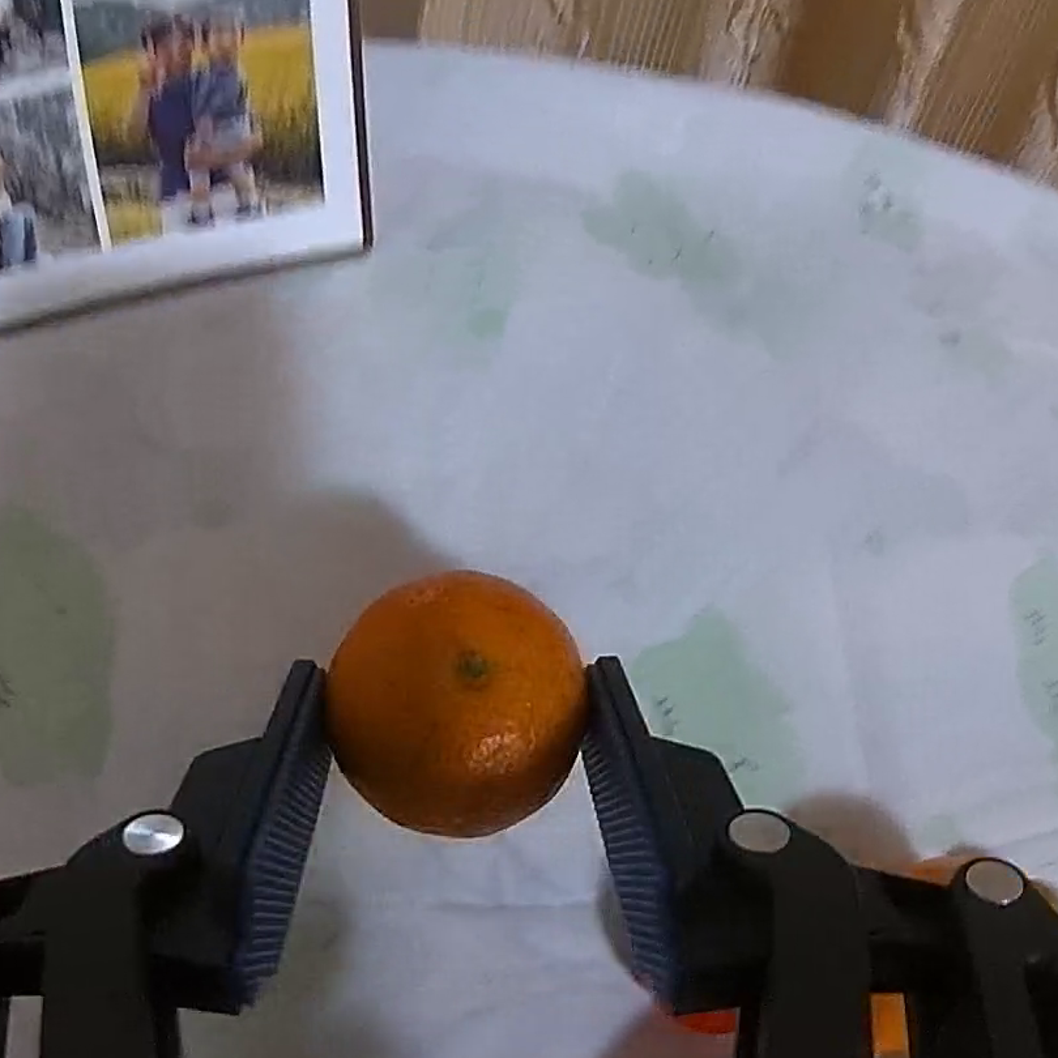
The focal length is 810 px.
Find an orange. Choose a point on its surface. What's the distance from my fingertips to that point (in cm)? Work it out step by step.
Where the fingertips would meet: at (453, 687), depth ≈ 13.1 cm
Orange: at (452, 683), depth ≈ 10.6 cm
Forward = object depth - fingertip depth = 10.6 - 13.1 = -2.5 cm
Right of the fingertips ≈ 0.0 cm
Down from the fingertips ≈ -0.7 cm
Distance = √(forward² + right² + down²) = √((-2.5)² + 0.0² + (-0.7)²) = 2.6 cm
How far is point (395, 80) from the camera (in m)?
0.282
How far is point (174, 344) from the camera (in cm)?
21.9
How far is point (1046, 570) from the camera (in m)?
0.198
